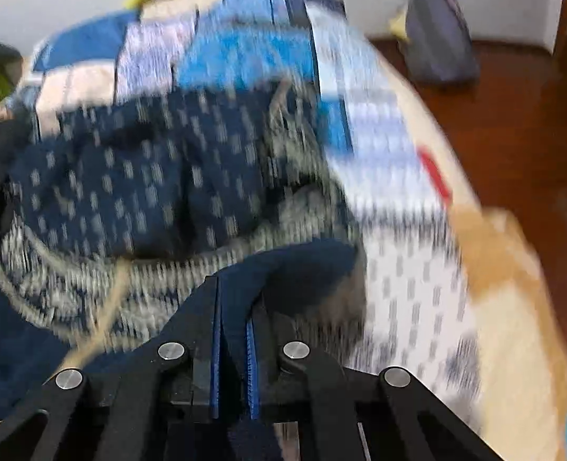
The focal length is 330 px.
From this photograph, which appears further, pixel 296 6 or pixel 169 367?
pixel 296 6

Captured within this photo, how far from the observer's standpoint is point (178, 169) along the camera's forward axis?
0.27 m

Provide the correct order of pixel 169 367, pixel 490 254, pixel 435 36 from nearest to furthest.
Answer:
pixel 169 367 < pixel 490 254 < pixel 435 36

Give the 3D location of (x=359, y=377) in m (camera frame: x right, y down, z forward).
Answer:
(0.021, 0.038, 0.078)

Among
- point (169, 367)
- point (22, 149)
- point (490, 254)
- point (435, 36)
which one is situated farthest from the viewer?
point (435, 36)

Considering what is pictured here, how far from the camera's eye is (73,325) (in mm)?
229

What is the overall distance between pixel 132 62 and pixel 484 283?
663 millimetres

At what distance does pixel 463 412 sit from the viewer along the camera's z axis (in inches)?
7.17

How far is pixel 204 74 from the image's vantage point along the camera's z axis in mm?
441

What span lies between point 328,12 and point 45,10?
1.40m

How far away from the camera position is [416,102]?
1.506 ft

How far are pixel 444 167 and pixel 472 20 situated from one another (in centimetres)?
142.0

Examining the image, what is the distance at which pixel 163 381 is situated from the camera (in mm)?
67

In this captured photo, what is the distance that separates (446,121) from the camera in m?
1.05

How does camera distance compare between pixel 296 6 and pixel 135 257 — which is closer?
pixel 135 257

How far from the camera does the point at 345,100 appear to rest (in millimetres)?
431

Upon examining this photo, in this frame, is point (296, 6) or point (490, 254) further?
point (296, 6)

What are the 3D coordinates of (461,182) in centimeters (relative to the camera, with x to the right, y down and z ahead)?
(24.8, -5.9, 39.6)

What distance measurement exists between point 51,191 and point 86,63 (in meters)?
0.40

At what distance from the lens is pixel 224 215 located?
0.28 metres

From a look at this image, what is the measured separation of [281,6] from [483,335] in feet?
2.00

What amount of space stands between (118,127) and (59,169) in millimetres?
86

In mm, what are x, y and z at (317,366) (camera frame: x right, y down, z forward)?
(9, 33, 75)
